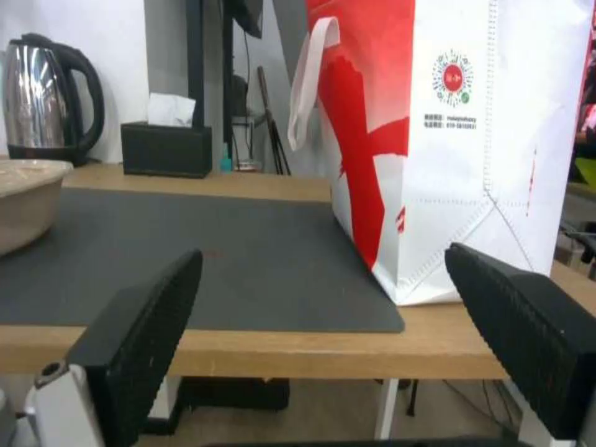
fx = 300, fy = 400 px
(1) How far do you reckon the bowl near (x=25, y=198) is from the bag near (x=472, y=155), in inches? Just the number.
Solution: 19.6
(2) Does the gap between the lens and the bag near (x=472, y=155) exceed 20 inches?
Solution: no
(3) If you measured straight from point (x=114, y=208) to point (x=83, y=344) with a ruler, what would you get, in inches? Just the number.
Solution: 21.9
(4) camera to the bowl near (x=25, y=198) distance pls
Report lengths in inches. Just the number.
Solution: 13.5
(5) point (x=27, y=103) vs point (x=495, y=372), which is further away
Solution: point (x=27, y=103)
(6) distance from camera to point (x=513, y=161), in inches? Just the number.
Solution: 12.4
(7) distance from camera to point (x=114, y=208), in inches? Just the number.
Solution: 21.4
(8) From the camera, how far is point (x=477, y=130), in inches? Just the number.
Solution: 12.2
